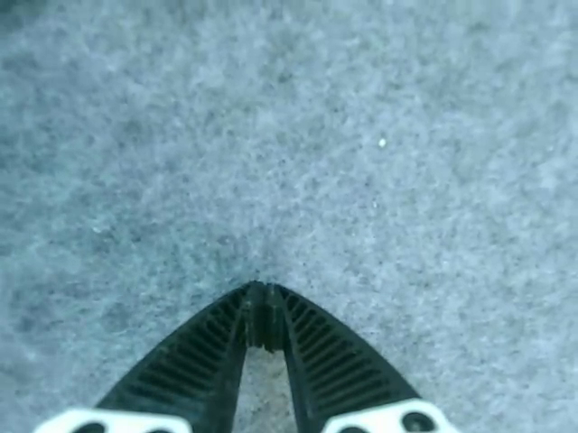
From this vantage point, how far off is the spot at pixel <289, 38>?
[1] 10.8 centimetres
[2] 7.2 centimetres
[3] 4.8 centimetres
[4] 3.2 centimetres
[1]
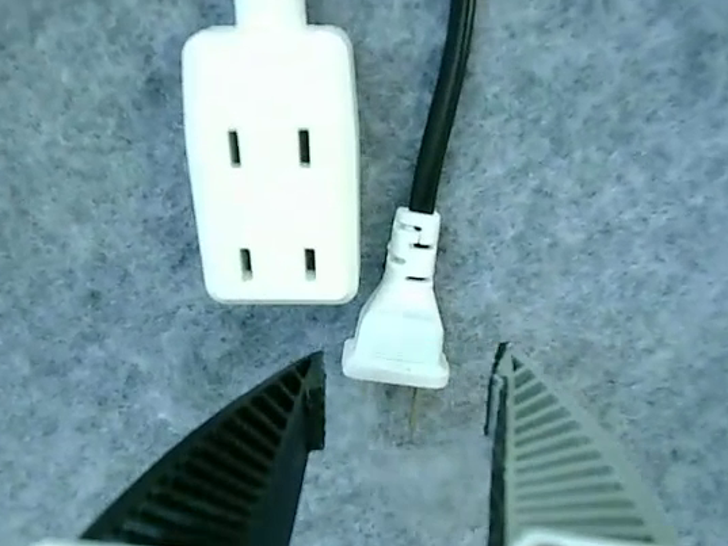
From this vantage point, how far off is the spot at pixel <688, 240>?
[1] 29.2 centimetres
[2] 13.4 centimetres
[2]
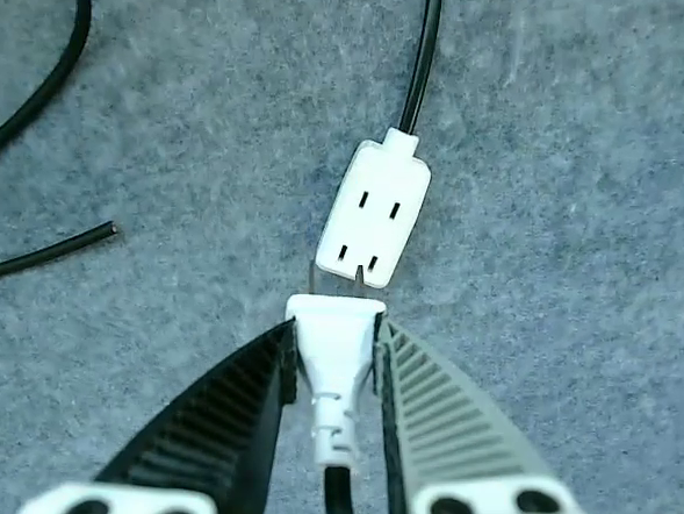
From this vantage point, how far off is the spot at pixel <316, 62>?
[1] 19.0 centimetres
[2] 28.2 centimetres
[1]
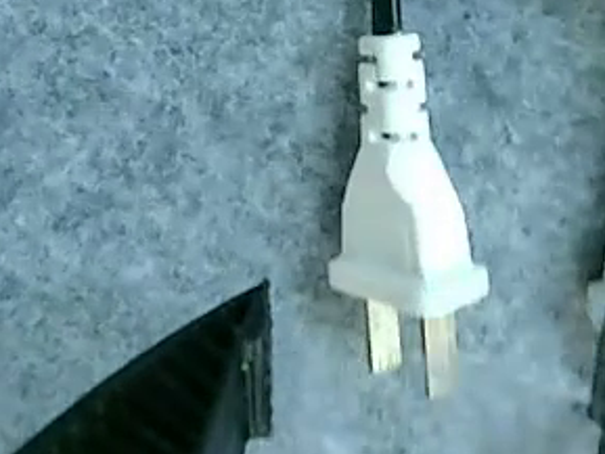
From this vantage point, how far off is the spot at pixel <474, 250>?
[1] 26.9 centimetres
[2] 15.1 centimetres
[2]
